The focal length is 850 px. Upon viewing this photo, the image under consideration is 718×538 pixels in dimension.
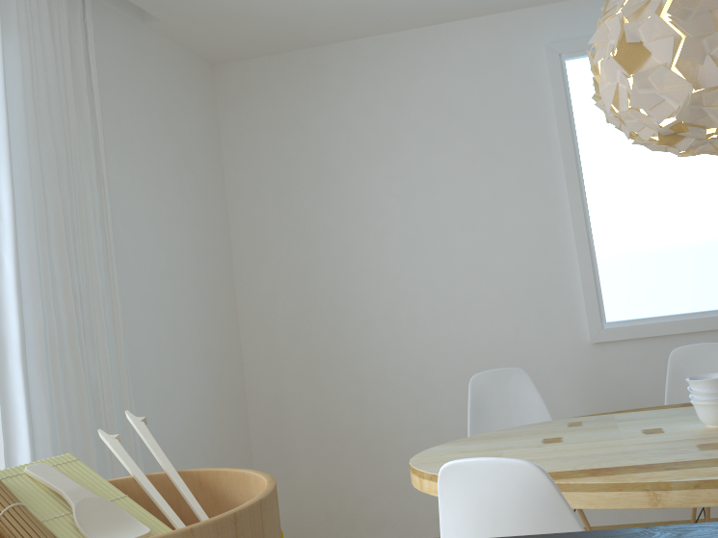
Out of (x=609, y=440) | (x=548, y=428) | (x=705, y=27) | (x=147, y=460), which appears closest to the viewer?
(x=705, y=27)

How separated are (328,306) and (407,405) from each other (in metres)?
0.68

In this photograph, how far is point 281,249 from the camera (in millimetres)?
4785

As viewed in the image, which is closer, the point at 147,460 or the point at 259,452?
the point at 147,460

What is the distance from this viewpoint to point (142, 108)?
396cm

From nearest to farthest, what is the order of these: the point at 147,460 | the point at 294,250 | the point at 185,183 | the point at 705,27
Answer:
the point at 705,27 < the point at 147,460 < the point at 185,183 < the point at 294,250

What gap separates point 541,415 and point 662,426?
0.82 meters

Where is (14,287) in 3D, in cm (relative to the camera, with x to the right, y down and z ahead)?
(-111, 6, 281)

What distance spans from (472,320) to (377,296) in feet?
1.73

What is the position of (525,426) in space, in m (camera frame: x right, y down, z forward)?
(0.62, 0.58, 3.23)

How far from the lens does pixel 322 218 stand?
15.5 ft

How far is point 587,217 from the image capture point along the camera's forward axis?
4.37 metres

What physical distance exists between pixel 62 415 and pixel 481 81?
8.95ft

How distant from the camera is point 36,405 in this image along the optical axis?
9.41 feet

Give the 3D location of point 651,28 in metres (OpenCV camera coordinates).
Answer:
(0.86, -0.70, 2.42)

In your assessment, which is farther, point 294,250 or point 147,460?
point 294,250

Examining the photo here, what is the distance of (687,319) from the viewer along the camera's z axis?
425 centimetres

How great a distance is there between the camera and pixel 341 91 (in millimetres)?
4705

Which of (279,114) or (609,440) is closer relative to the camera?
(609,440)

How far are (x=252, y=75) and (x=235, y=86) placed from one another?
12 cm

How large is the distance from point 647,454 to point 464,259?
2134 millimetres

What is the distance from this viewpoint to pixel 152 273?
3.90m

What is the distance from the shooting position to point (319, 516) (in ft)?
15.5
